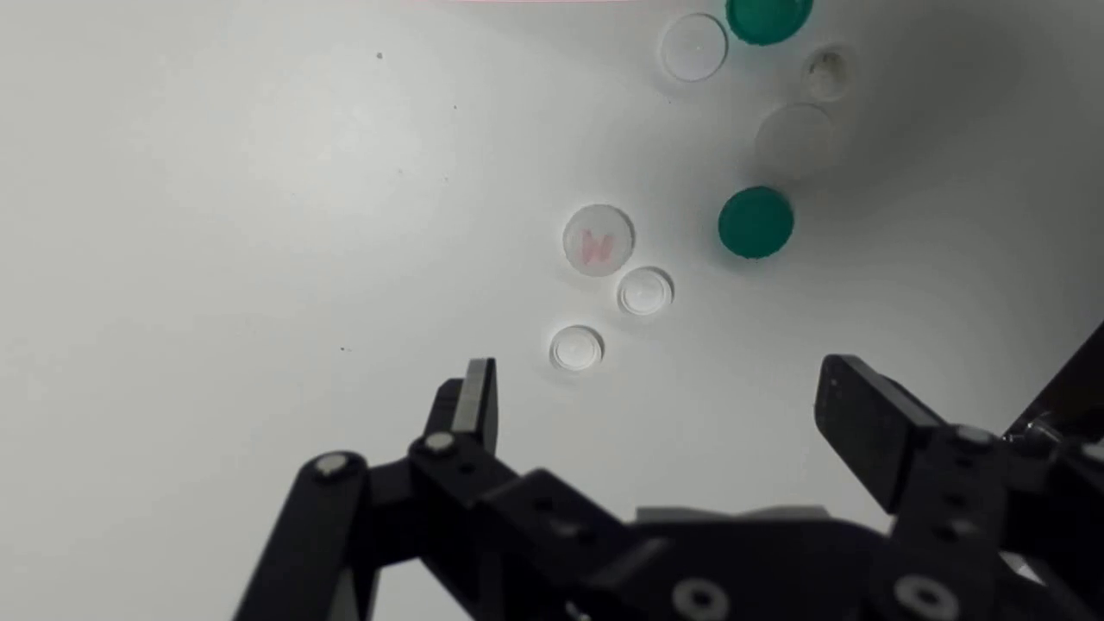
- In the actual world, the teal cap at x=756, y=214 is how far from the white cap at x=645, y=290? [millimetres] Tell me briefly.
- Just about 75 millimetres.
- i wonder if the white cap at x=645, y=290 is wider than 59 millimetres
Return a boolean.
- False
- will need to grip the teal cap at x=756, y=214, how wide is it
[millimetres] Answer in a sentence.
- I'd say 41 millimetres.
